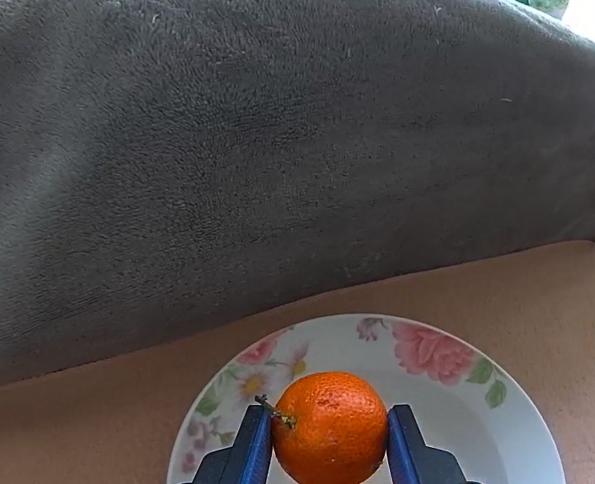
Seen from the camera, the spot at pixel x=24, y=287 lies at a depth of 12.9 cm.
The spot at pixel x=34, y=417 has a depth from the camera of 16.9 cm.
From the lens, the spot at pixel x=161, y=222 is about 14.1 cm away.
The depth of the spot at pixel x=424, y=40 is 14.3 cm.
